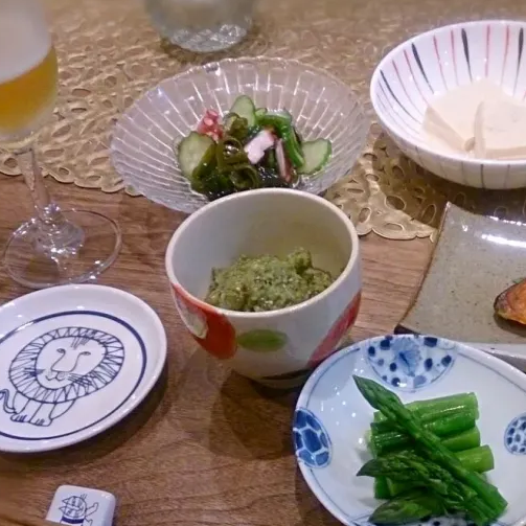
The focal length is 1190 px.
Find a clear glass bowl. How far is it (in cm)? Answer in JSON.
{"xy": [219, 93], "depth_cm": 70.0}
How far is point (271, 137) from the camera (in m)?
0.644
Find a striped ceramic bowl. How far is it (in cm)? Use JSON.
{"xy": [519, 76], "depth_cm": 72.3}
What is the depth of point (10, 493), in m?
0.522
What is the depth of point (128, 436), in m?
0.542
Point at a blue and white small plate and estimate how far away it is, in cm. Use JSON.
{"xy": [428, 379], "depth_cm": 54.7}
